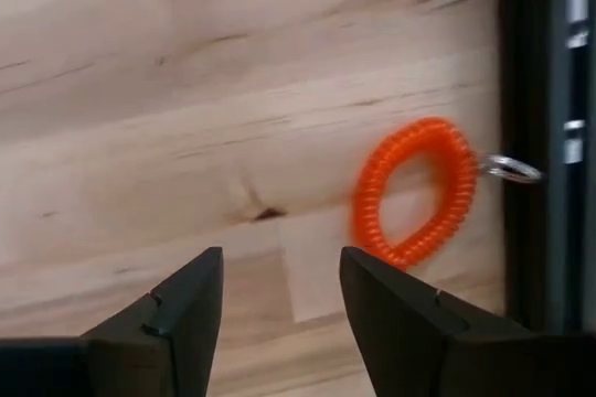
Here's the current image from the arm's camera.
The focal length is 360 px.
How far should the end effector advance along its axis to be level with the black frame rail near <533, 221>?
Answer:
3.7 centimetres
Estimate how far the black frame rail near <533, 221> sits to the left or right of the gripper tips.
Answer:
10.5 centimetres to the right
